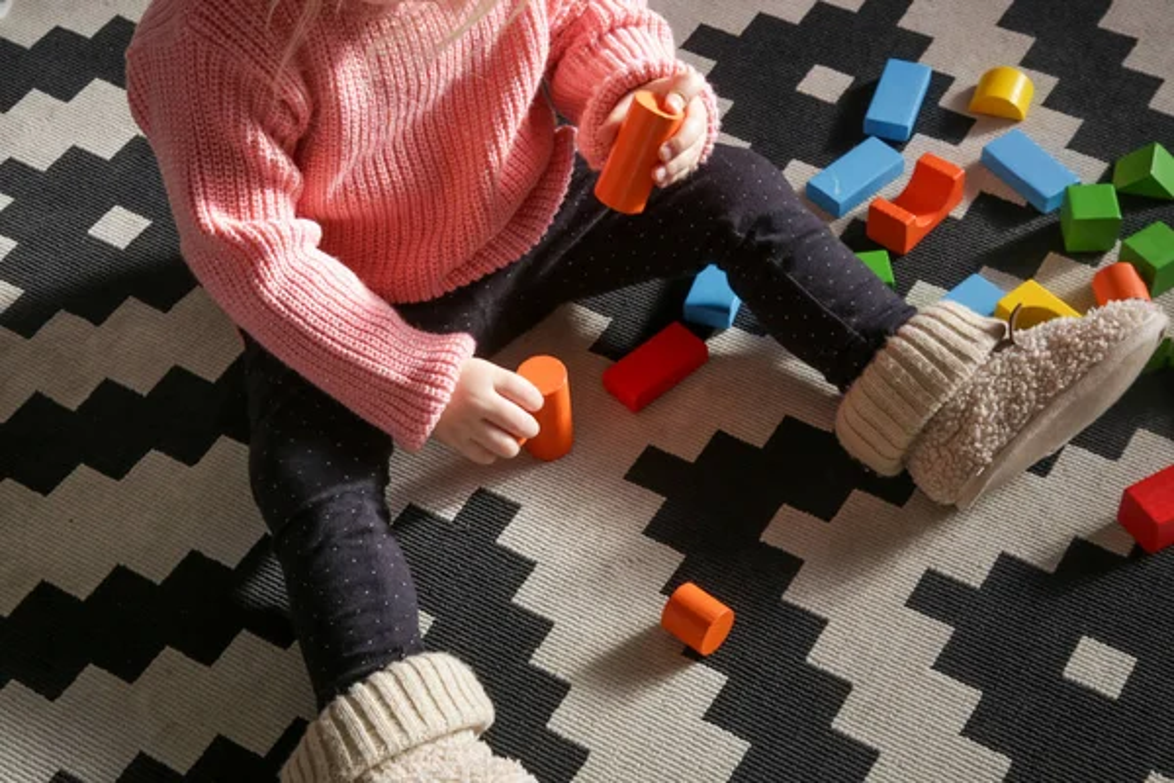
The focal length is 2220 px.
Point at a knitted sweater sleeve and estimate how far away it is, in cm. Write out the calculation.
Pixel: (276, 243)
Endpoints: (143, 47), (421, 443)
Size in the image = sqrt((421 - 143)^2 + (443 - 47)^2) = 484 px
Real size: about 23.0 cm
Distance from the camera = focal length * real size / size in the image = 2220 * 23.0 / 484 = 105.5 cm
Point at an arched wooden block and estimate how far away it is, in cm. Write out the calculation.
Pixel: (916, 204)
Endpoints: (879, 243), (957, 167)
Size in the image = sqrt((957 - 879)^2 + (243 - 167)^2) = 109 px
Real size: about 6.1 cm
Distance from the camera = focal length * real size / size in the image = 2220 * 6.1 / 109 = 124.2 cm
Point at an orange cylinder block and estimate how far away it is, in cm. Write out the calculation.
Pixel: (636, 155)
Endpoints: (615, 210), (658, 98)
Size in the image = sqrt((658 - 615)^2 + (210 - 98)^2) = 120 px
Real size: about 5.8 cm
Distance from the camera = focal length * real size / size in the image = 2220 * 5.8 / 120 = 107.3 cm
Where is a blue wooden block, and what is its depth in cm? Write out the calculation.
Pixel: (856, 177)
Endpoints: (812, 202), (897, 151)
Size in the image = sqrt((897 - 812)^2 + (202 - 151)^2) = 99 px
Real size: about 5.6 cm
Distance from the camera = focal length * real size / size in the image = 2220 * 5.6 / 99 = 125.6 cm
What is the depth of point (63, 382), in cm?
120.9
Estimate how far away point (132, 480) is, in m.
1.168
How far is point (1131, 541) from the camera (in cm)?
112.2
